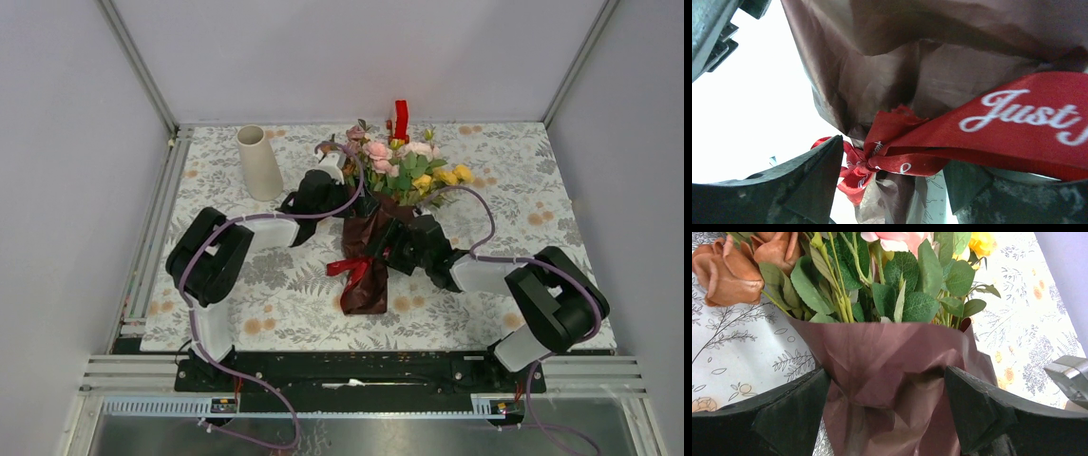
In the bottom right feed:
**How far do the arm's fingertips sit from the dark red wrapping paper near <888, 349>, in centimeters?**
My estimate: 3.0 centimeters.

